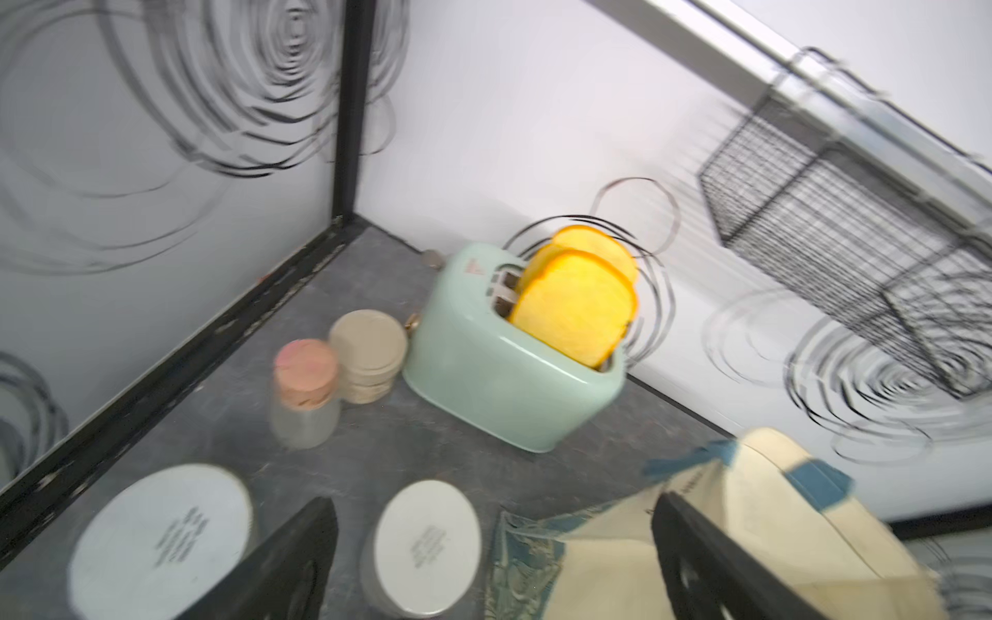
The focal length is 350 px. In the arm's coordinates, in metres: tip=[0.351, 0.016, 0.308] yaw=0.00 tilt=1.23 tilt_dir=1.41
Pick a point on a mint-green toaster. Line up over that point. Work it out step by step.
Mint-green toaster: at (480, 367)
Going straight down, the gripper lands at: (348, 601)
Error right in the image ≈ 0.069 m
Error up in the image ≈ 0.172 m
Image right, in the arm's axes = (cos(yaw), sin(yaw)) = (cos(0.00), sin(0.00)) = (1.000, 0.000)
Image up, in the arm's axes = (-sin(yaw), cos(yaw)) = (0.000, 1.000)
Move = error right * image right + error up * image up = 0.069 * (1.000, 0.000) + 0.172 * (0.000, 1.000) = (0.069, 0.172) m
Goal = tip + move = (0.351, 0.016) + (0.069, 0.172) = (0.420, 0.188) m
Length of the move = sqrt(0.069^2 + 0.172^2) = 0.185 m
Lined up before the move (within 0.02 m)? 0.185 >= 0.02, so no
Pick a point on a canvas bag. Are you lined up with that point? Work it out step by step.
Canvas bag: at (849, 549)
Going straight down, the gripper lands at: (348, 601)
Error right in the image ≈ 0.397 m
Error up in the image ≈ 0.033 m
Image right, in the arm's axes = (cos(yaw), sin(yaw)) = (cos(0.00), sin(0.00)) = (1.000, 0.000)
Image up, in the arm's axes = (-sin(yaw), cos(yaw)) = (0.000, 1.000)
Move = error right * image right + error up * image up = 0.397 * (1.000, 0.000) + 0.033 * (0.000, 1.000) = (0.397, 0.033) m
Goal = tip + move = (0.351, 0.016) + (0.397, 0.033) = (0.748, 0.049) m
Length of the move = sqrt(0.397^2 + 0.033^2) = 0.398 m
Lined up (within 0.02 m)? 0.398 >= 0.02, so no
